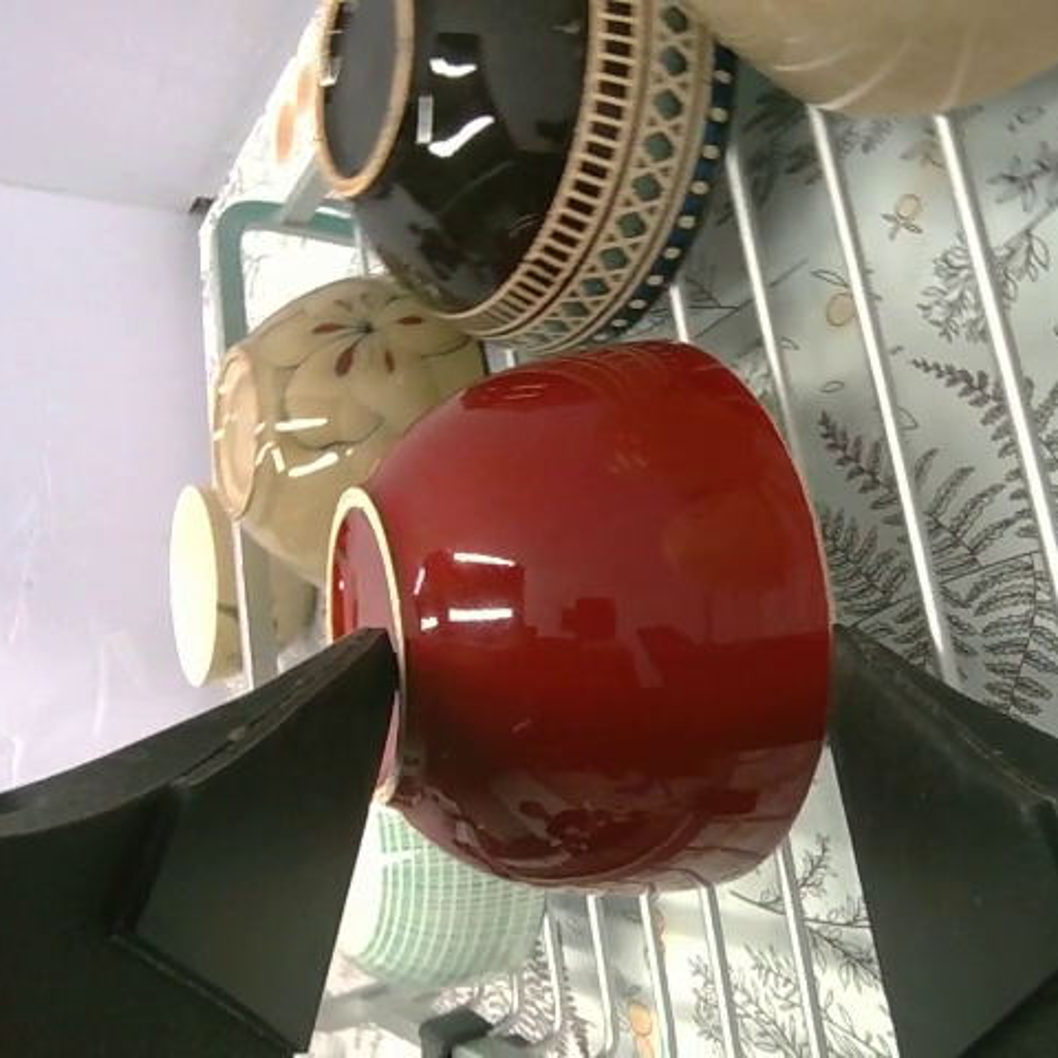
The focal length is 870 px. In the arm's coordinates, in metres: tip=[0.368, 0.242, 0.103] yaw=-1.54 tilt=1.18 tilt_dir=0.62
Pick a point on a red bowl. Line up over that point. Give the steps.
Red bowl: pixel (594, 596)
Spot straight below the gripper: (607, 650)
Error right in the picture ≈ 0.014 m
Error up in the picture ≈ 0.010 m
Picture right, in the arm's axes = (cos(yaw), sin(yaw)) = (cos(-1.54), sin(-1.54)) = (0.031, -1.000)
Picture up, in the arm's axes = (-sin(yaw), cos(yaw)) = (1.000, 0.031)
Move = error right · picture right + error up · picture up = 0.014 · (0.031, -1.000) + 0.010 · (1.000, 0.031) = (0.010, -0.014) m
Goal = tip + move = (0.368, 0.242) + (0.010, -0.014) = (0.378, 0.228) m
Distance to move = √(0.010² + (-0.014)²) = 0.017 m
Already lined up (within 0.02 m)? 0.017 < 0.02, so yes
